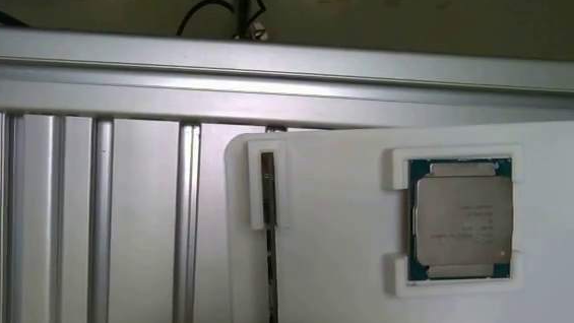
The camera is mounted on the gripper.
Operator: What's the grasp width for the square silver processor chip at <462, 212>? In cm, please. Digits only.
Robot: 4.1
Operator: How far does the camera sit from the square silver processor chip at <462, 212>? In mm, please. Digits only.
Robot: 166
